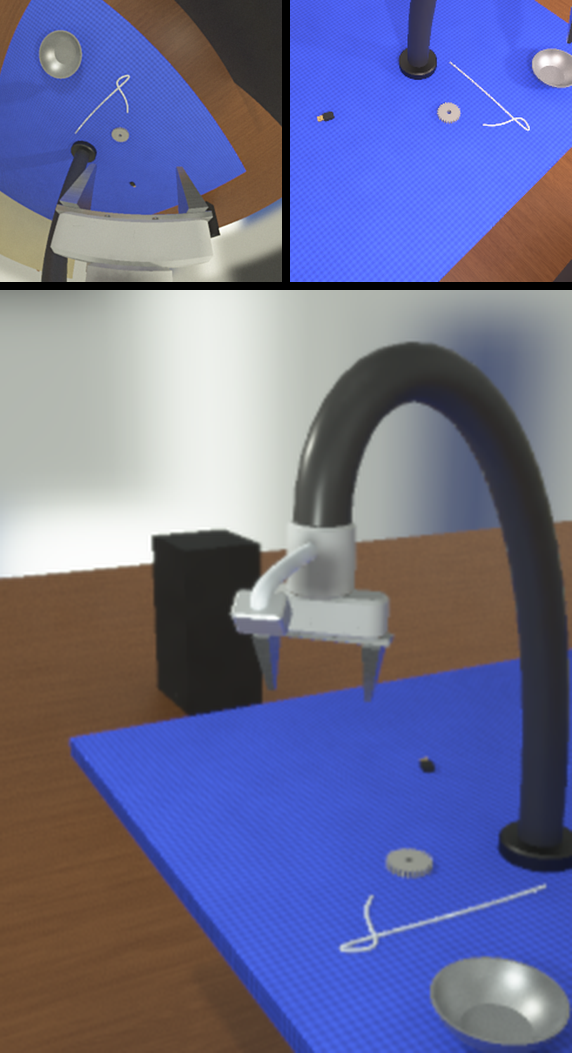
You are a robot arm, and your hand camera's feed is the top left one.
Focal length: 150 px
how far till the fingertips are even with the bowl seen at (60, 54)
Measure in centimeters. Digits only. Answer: 24.1
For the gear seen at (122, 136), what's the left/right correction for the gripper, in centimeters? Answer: left: 5.9
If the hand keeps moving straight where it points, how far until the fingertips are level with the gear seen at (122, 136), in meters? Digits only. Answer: 0.244
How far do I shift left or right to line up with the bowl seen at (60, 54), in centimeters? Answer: left: 19.4
